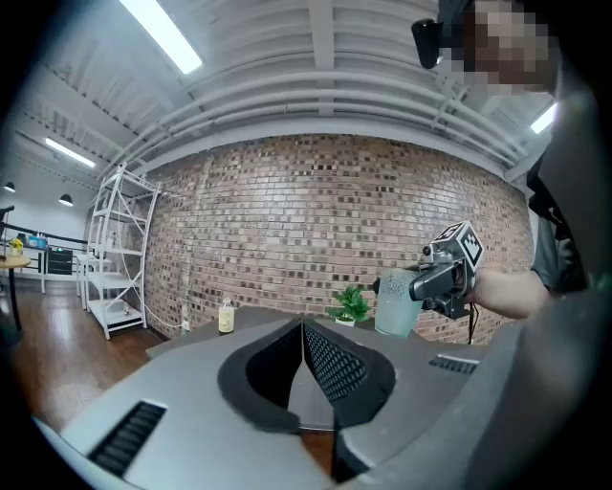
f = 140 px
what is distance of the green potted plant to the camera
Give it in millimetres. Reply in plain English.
Somewhere near 671 millimeters.

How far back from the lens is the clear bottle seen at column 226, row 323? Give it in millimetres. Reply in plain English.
Estimated at 482 millimeters.

